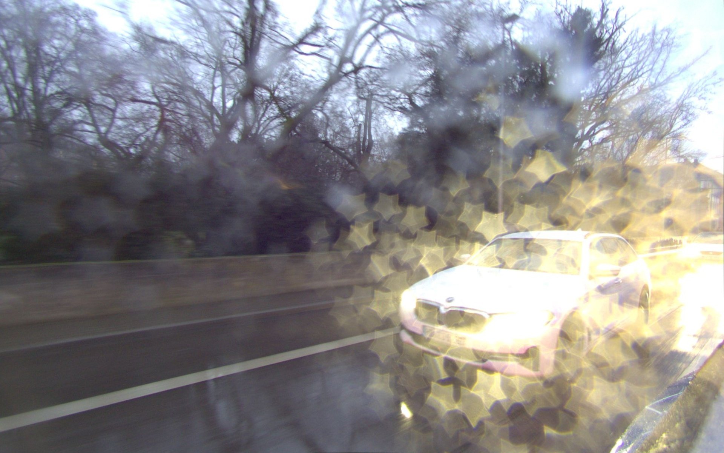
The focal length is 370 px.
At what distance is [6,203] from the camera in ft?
20.1

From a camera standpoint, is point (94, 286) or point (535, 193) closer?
point (94, 286)

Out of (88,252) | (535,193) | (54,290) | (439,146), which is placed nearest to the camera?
(54,290)

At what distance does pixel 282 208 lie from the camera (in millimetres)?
8998

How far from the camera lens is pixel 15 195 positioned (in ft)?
20.3

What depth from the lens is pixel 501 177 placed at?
1410 centimetres

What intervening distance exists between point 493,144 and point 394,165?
614 cm

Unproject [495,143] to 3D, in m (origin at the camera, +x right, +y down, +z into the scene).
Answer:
(5.76, -3.17, 15.59)

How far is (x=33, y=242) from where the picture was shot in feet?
20.4

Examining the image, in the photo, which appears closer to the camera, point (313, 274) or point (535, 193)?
point (313, 274)

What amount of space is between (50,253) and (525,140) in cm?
1628

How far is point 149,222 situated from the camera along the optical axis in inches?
282

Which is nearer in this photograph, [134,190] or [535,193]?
[134,190]

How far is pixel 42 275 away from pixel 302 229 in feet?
16.7

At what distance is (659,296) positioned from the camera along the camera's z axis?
6971 mm

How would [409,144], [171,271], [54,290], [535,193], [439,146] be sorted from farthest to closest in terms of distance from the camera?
1. [535,193]
2. [439,146]
3. [409,144]
4. [171,271]
5. [54,290]

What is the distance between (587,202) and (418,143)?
1582 cm

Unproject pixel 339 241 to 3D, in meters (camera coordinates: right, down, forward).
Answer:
(-0.46, 0.50, 9.93)

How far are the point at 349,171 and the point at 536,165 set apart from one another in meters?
10.2

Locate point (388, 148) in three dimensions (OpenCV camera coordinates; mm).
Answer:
(1083, -2384, 12681)

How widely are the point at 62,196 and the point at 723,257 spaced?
20672mm

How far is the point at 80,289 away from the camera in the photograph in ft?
17.6

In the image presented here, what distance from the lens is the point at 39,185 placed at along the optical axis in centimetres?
650
